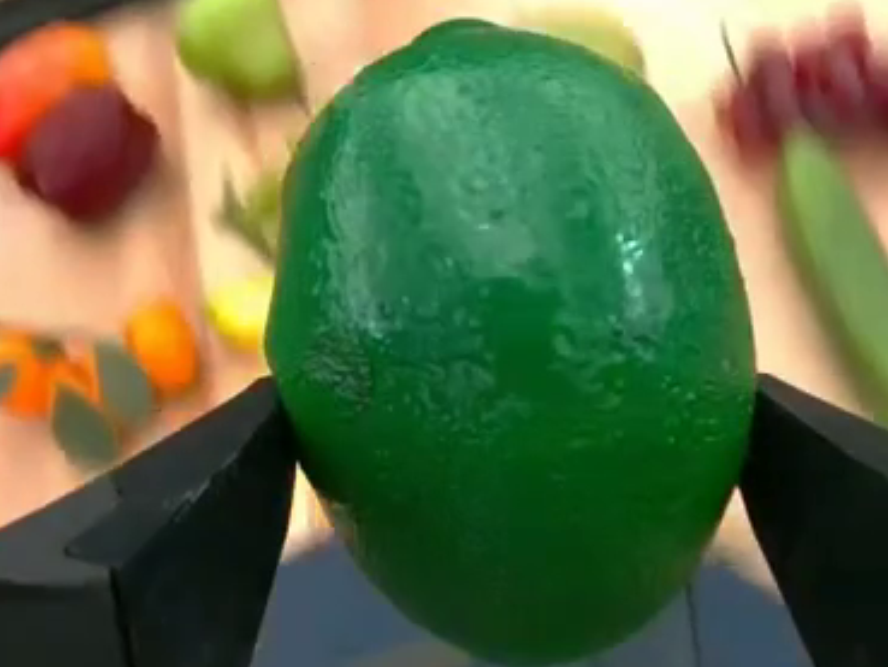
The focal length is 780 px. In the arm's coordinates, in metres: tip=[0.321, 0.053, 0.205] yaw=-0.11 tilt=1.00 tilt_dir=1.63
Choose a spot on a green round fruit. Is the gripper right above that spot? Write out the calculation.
Green round fruit: at (508, 338)
Spot straight below the gripper: (509, 403)
Gap right in the picture: about 0.006 m
Gap up in the picture: about -0.008 m (measured in the arm's xy plane; from this camera angle, the point appears above the landing spot)
Picture right, in the arm's axes = (cos(yaw), sin(yaw)) = (cos(-0.11), sin(-0.11)) = (0.994, -0.110)
Picture up, in the arm's axes = (-sin(yaw), cos(yaw)) = (0.110, 0.994)
Move = gap right * picture right + gap up * picture up = 0.006 * (0.994, -0.110) + (-0.008) * (0.110, 0.994) = (0.005, -0.009) m
Target = tip + move = (0.321, 0.053) + (0.005, -0.009) = (0.326, 0.044) m
Distance to move = sqrt(0.005^2 + (-0.009)^2) = 0.010 m
Lined up (within 0.02 m)? 0.010 < 0.02, so yes
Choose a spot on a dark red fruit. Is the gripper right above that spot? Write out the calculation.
Dark red fruit: at (90, 148)
Spot straight below the gripper: (509, 403)
Gap right in the picture: about -0.258 m
Gap up in the picture: about 0.265 m
Picture right, in the arm's axes = (cos(yaw), sin(yaw)) = (cos(-0.11), sin(-0.11)) = (0.994, -0.110)
Picture up, in the arm's axes = (-sin(yaw), cos(yaw)) = (0.110, 0.994)
Move = gap right * picture right + gap up * picture up = -0.258 * (0.994, -0.110) + 0.265 * (0.110, 0.994) = (-0.227, 0.292) m
Target = tip + move = (0.321, 0.053) + (-0.227, 0.292) = (0.094, 0.345) m
Distance to move = sqrt((-0.227)^2 + 0.292^2) = 0.370 m
Lined up (within 0.02 m)? 0.370 >= 0.02, so no
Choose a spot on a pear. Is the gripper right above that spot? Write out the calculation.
Pear: at (229, 25)
Spot straight below the gripper: (509, 403)
Gap right in the picture: about -0.184 m
Gap up in the picture: about 0.350 m
Picture right, in the arm's axes = (cos(yaw), sin(yaw)) = (cos(-0.11), sin(-0.11)) = (0.994, -0.110)
Picture up, in the arm's axes = (-sin(yaw), cos(yaw)) = (0.110, 0.994)
Move = gap right * picture right + gap up * picture up = -0.184 * (0.994, -0.110) + 0.350 * (0.110, 0.994) = (-0.144, 0.368) m
Target = tip + move = (0.321, 0.053) + (-0.144, 0.368) = (0.177, 0.421) m
Distance to move = sqrt((-0.144)^2 + 0.368^2) = 0.395 m
Lined up (within 0.02 m)? 0.395 >= 0.02, so no
